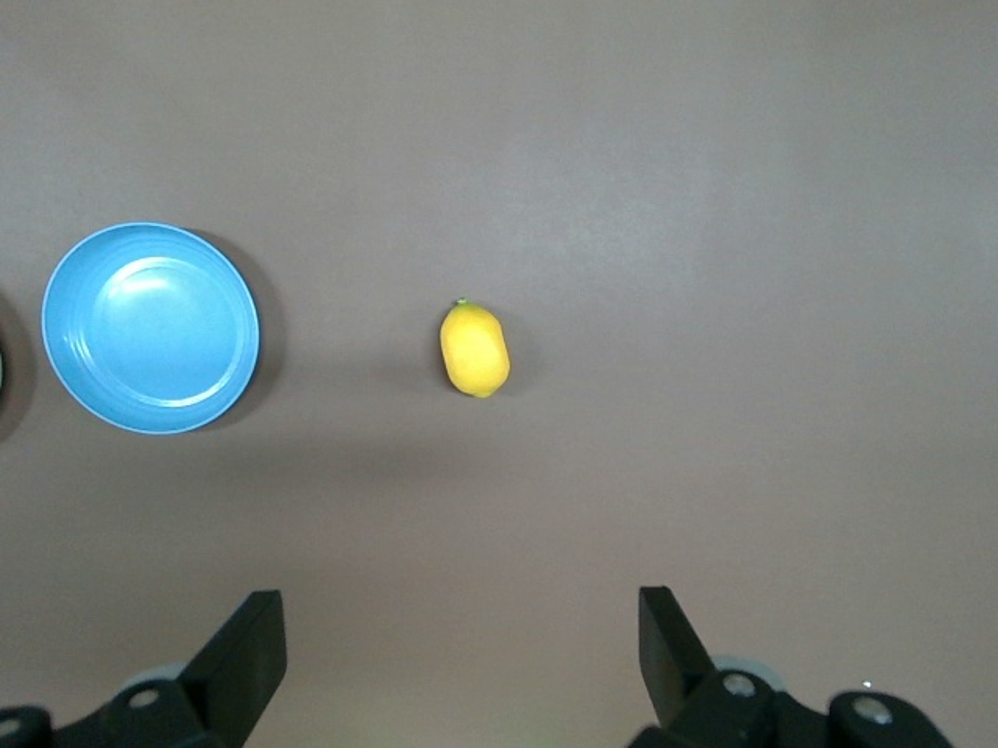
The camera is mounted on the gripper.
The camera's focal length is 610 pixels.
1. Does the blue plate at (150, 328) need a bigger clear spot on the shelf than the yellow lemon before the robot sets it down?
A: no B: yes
B: yes
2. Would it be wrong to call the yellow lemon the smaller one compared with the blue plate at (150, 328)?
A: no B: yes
A: no
